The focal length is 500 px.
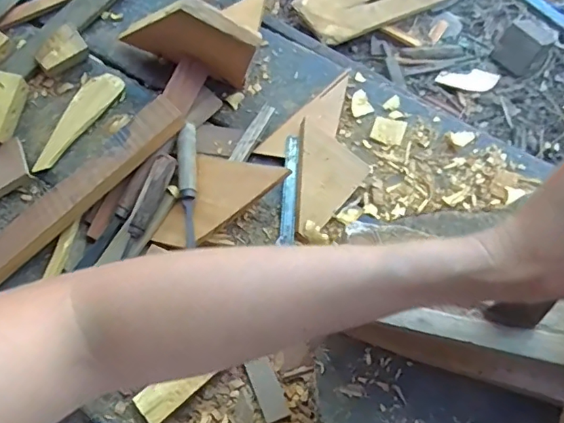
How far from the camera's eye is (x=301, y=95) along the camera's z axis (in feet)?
2.687

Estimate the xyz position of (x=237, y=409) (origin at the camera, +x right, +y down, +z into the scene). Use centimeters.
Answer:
(-5.8, 25.5, 64.8)

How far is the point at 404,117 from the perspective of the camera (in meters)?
0.806

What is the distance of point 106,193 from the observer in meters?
0.709

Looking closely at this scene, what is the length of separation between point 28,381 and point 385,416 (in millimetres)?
354

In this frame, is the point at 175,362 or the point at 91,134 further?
the point at 91,134

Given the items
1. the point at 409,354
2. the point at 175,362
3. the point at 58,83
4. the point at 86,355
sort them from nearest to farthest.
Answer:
the point at 86,355 → the point at 175,362 → the point at 409,354 → the point at 58,83

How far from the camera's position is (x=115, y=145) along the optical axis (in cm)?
71.5

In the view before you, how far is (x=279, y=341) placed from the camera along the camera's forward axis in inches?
10.34

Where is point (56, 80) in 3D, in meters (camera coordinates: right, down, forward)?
(-0.368, -0.214, 0.799)

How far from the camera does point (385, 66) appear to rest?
58.08 inches

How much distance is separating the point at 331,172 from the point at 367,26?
84.8 centimetres

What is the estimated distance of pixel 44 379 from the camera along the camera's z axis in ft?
0.725

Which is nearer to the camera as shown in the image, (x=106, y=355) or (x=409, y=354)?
(x=106, y=355)

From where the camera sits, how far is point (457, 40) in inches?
58.71

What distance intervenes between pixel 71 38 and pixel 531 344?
749mm

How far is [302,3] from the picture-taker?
1416 millimetres

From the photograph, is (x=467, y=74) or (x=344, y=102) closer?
(x=344, y=102)

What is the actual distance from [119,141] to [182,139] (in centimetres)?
9.1

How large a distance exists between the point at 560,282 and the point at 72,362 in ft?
0.751

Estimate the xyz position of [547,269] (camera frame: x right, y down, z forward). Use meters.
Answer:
(0.123, 0.027, 0.240)

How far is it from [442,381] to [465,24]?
1.318 m

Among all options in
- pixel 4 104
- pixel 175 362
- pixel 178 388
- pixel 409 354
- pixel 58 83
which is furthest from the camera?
pixel 58 83
